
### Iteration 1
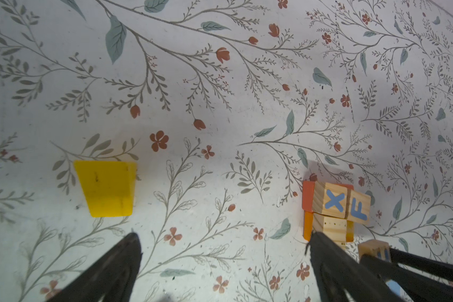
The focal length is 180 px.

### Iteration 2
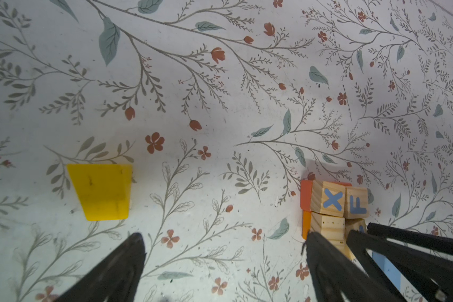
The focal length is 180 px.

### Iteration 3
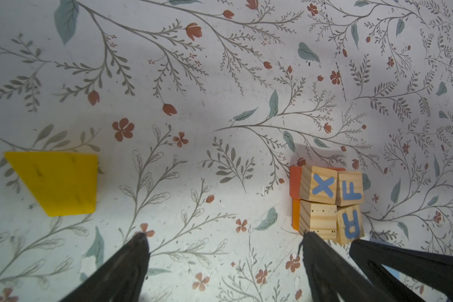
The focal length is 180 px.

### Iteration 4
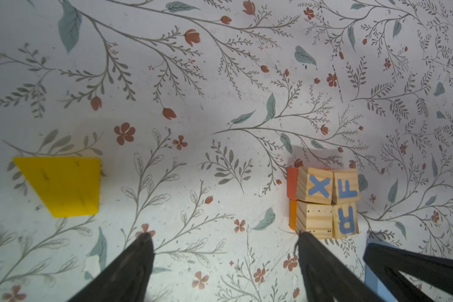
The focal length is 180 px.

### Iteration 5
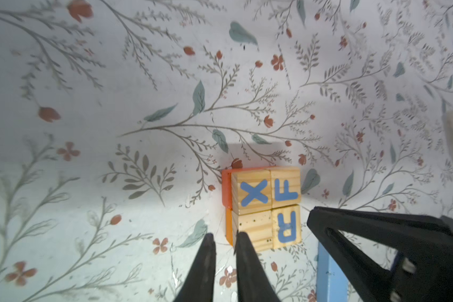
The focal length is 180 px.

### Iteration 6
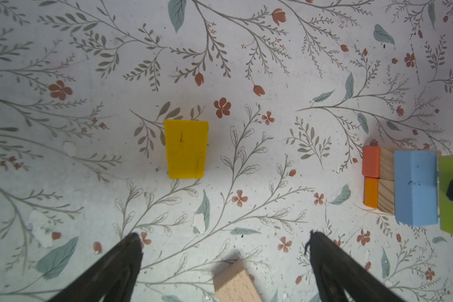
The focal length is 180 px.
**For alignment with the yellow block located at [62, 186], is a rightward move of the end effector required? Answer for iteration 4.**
No.

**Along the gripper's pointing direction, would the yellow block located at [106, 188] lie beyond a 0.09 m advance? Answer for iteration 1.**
No.

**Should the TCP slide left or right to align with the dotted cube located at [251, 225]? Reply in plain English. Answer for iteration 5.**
Right.

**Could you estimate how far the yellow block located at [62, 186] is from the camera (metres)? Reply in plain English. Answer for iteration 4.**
Approximately 0.116 m.

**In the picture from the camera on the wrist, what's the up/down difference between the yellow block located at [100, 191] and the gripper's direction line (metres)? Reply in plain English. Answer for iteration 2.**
Move 0.003 m up.

